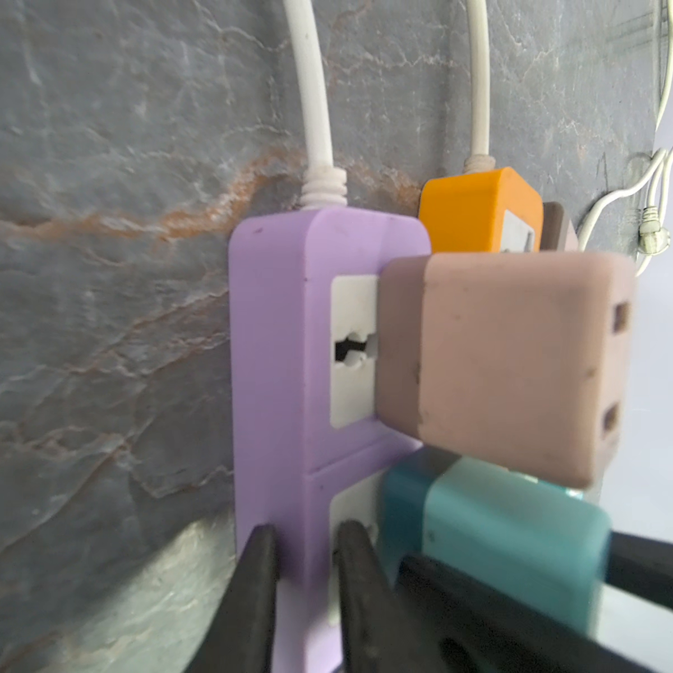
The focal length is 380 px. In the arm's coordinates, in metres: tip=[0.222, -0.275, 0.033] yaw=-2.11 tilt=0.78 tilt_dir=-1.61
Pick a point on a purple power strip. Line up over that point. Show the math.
Purple power strip: pixel (300, 461)
Where the gripper would land: (294, 549)
Gap right in the picture ≈ -0.003 m
Gap up in the picture ≈ 0.025 m
Picture right, in the arm's axes = (cos(yaw), sin(yaw)) = (cos(-2.11), sin(-2.11)) = (-0.513, -0.858)
Picture up, in the arm's axes = (-sin(yaw), cos(yaw)) = (0.858, -0.513)
Move = gap right * picture right + gap up * picture up = -0.003 * (-0.513, -0.858) + 0.025 * (0.858, -0.513) = (0.023, -0.010) m
New position = tip + move = (0.222, -0.275) + (0.023, -0.010) = (0.245, -0.285) m
Distance to move = sqrt(0.023^2 + (-0.010)^2) = 0.025 m
Lined up to begin with (within 0.02 m)? 0.025 >= 0.02, so no
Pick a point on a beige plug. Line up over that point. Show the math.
Beige plug: pixel (502, 332)
Where the gripper would land: (294, 549)
Gap right in the picture ≈ 0.017 m
Gap up in the picture ≈ 0.053 m
Picture right, in the arm's axes = (cos(yaw), sin(yaw)) = (cos(-2.11), sin(-2.11)) = (-0.513, -0.858)
Picture up, in the arm's axes = (-sin(yaw), cos(yaw)) = (0.858, -0.513)
Move = gap right * picture right + gap up * picture up = 0.017 * (-0.513, -0.858) + 0.053 * (0.858, -0.513) = (0.037, -0.042) m
New position = tip + move = (0.222, -0.275) + (0.037, -0.042) = (0.259, -0.317) m
Distance to move = sqrt(0.037^2 + (-0.042)^2) = 0.056 m
Lined up to begin with (within 0.02 m)? 0.056 >= 0.02, so no
